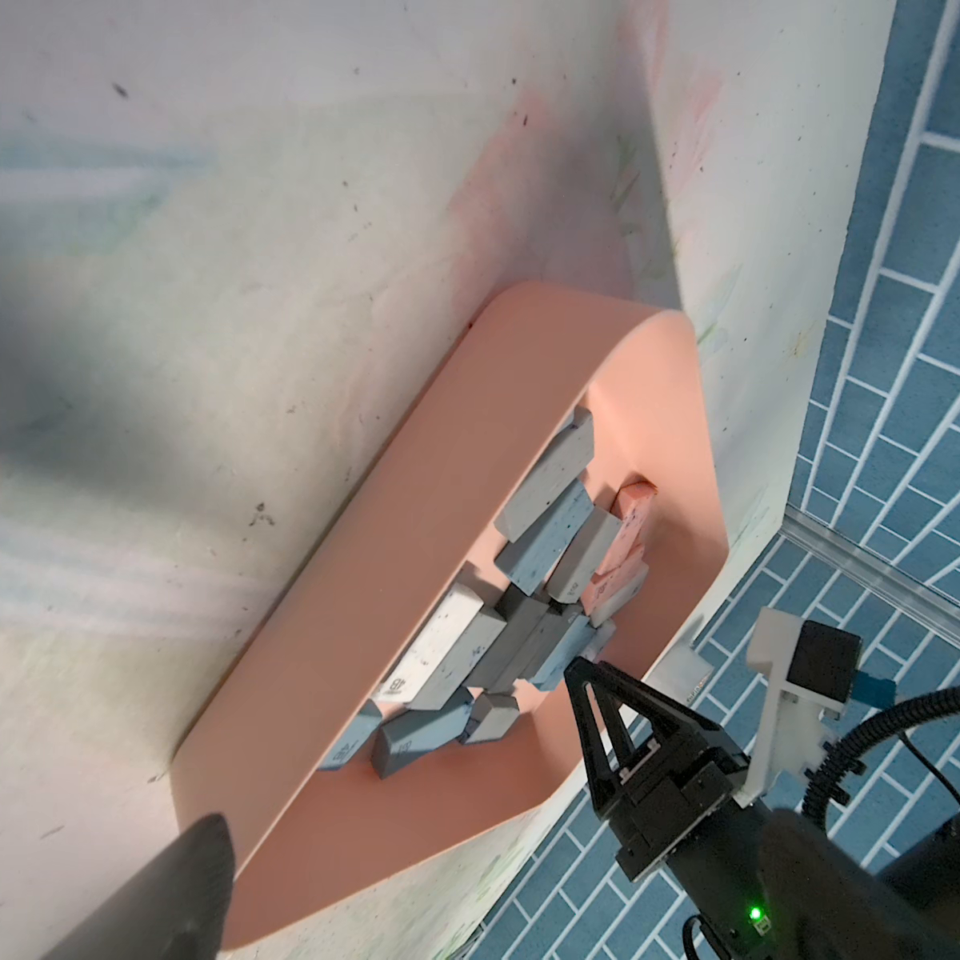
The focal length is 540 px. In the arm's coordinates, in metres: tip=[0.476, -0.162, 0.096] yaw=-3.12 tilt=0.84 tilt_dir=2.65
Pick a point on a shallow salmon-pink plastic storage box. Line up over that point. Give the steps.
Shallow salmon-pink plastic storage box: pixel (318, 665)
Where the gripper would land: (362, 660)
Gap right in the picture ~ -0.006 m
Gap up in the picture ~ -0.008 m
Picture right, in the arm's axes = (cos(yaw), sin(yaw)) = (cos(-3.12), sin(-3.12)) = (-1.000, -0.022)
Picture up, in the arm's axes = (-sin(yaw), cos(yaw)) = (0.022, -1.000)
Move = gap right * picture right + gap up * picture up = -0.006 * (-1.000, -0.022) + (-0.008) * (0.022, -1.000) = (0.006, 0.008) m
Target = tip + move = (0.476, -0.162) + (0.006, 0.008) = (0.482, -0.154) m
Distance to move = sqrt(0.006**2 + 0.008**2) = 0.010 m
Lined up to begin with (within 0.02 m)? 0.010 < 0.02, so yes
